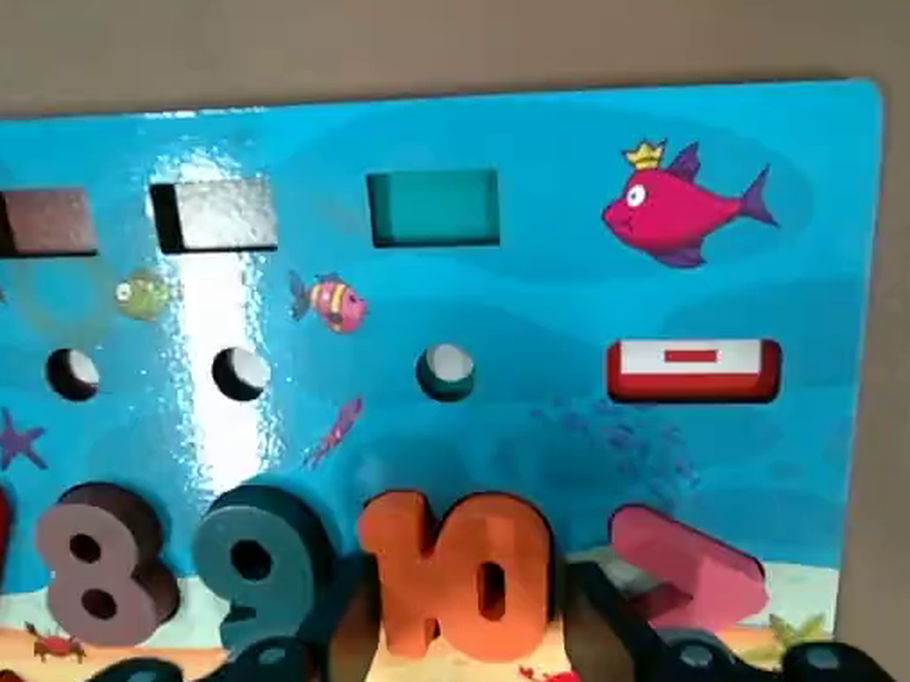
**Question:** Relative to the gripper's current aim, how far over and up or down is the toy board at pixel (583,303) in cm? Round it. Spell it out.
**Answer:** Right by two centimetres; up by six centimetres.

